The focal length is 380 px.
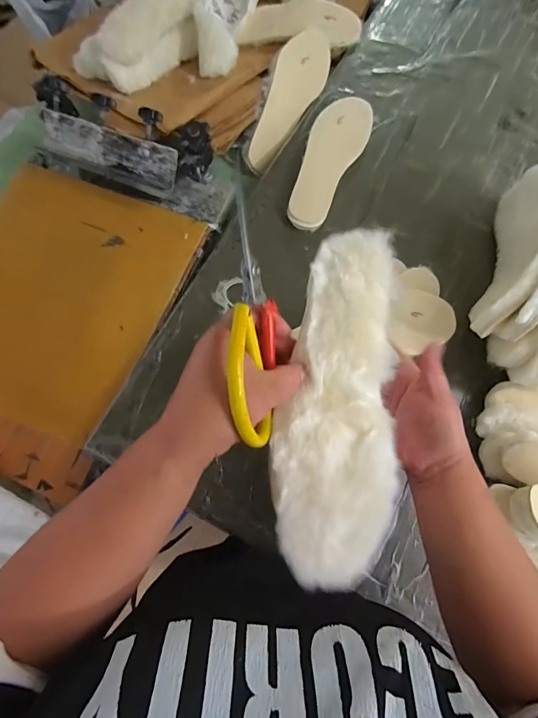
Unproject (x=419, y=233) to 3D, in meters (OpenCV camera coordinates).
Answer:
(0.253, -0.210, 0.643)

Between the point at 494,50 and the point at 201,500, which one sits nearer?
the point at 201,500

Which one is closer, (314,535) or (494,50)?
(314,535)

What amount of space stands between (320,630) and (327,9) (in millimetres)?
944

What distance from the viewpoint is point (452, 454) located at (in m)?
0.332

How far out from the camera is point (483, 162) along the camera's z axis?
679 mm

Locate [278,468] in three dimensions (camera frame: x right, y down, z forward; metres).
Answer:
(0.007, 0.081, 0.284)

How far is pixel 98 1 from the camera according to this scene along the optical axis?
0.886m

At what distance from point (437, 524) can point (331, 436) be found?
144 mm

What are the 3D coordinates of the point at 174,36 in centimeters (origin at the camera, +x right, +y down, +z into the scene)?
(-16.5, -56.0, 66.6)

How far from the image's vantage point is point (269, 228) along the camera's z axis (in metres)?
0.613

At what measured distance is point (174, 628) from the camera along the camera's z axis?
23.5 centimetres

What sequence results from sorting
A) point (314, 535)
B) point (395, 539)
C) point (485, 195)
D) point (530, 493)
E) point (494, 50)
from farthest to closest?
point (494, 50)
point (485, 195)
point (395, 539)
point (530, 493)
point (314, 535)

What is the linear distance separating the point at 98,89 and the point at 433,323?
0.686m

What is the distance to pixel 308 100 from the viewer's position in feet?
2.282

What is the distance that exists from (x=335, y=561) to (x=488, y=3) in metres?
1.063

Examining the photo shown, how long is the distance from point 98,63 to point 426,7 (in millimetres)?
644

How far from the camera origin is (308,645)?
0.778 ft

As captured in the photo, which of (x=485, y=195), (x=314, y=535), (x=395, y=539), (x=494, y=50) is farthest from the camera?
(x=494, y=50)

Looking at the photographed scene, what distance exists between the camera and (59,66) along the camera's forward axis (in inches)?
27.76

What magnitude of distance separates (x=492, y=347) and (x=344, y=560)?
0.411 m

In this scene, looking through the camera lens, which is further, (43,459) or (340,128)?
(340,128)

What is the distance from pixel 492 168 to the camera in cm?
67.6
